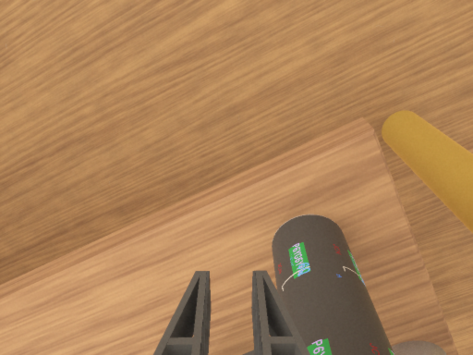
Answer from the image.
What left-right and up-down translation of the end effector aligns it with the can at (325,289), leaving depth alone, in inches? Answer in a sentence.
Lining up the fingers on the can at (325,289) means moving them 1.9 in to the right and 2.2 in down.
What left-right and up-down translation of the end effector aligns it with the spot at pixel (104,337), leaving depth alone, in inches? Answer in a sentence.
Lining up the fingers on the spot at pixel (104,337) means moving them 4.4 in to the left and 7.4 in down.
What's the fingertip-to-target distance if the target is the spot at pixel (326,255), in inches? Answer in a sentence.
The gap between the jaw tips and the spot at pixel (326,255) is about 4.5 in.
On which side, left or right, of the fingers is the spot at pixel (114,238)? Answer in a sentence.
To bring the tool in line with the spot at pixel (114,238), nudge it left.
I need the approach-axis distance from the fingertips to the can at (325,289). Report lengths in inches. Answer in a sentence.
To be level with the can at (325,289), the gripper must still advance 2.2 in.
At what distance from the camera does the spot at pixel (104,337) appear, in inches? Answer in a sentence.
The spot at pixel (104,337) sits 12.8 in from the camera.
